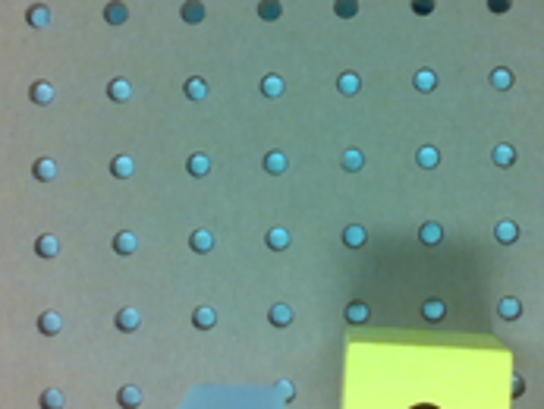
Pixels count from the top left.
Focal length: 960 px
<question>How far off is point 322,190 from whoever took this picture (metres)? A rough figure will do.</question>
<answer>0.31</answer>
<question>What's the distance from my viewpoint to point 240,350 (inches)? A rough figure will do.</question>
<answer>13</answer>
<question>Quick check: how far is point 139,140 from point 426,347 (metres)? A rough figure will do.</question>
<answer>0.11</answer>
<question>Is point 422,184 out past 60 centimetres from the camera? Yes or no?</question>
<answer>No</answer>
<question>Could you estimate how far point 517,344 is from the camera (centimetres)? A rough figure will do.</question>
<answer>31</answer>
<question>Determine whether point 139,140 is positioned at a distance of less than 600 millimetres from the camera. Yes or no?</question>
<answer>Yes</answer>
